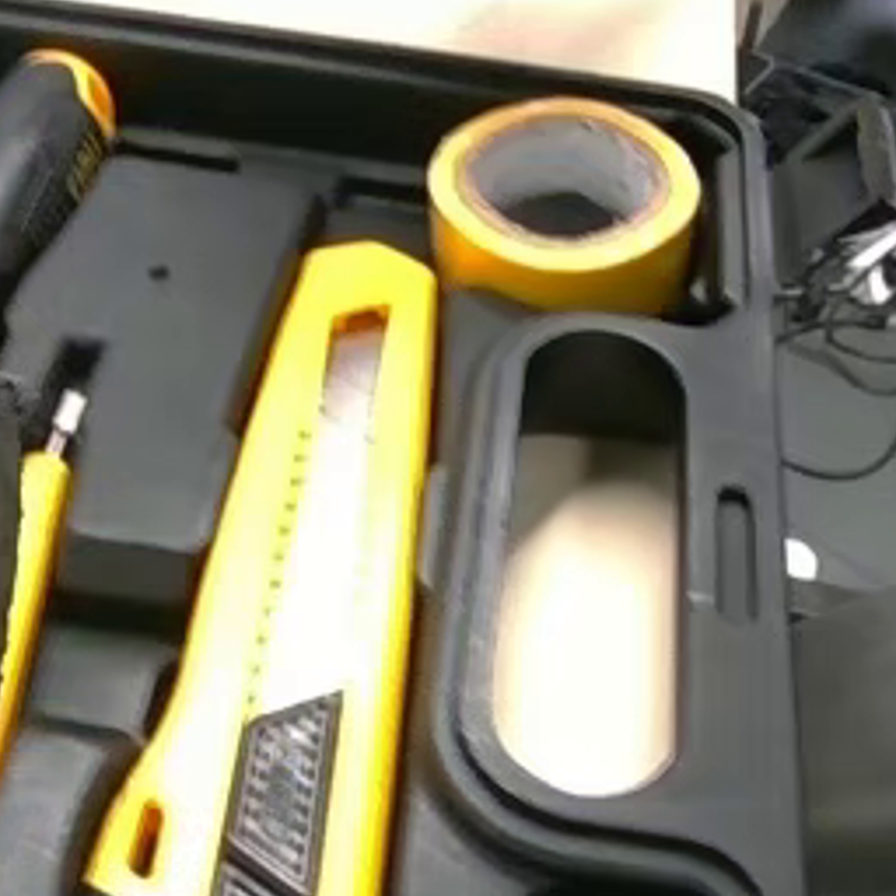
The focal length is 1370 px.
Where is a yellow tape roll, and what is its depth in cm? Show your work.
Position in the image: (561, 194)
Edge pixels: (427, 194), (696, 212)
Apparent size = sqrt((696 - 427)^2 + (212 - 194)^2) = 270 px
Real size: about 4.4 cm
Depth = focal length * real size / apparent size = 1370 * 4.4 / 270 = 22.3 cm
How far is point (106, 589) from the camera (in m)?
0.198
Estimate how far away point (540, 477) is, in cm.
23.2
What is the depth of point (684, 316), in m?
0.228
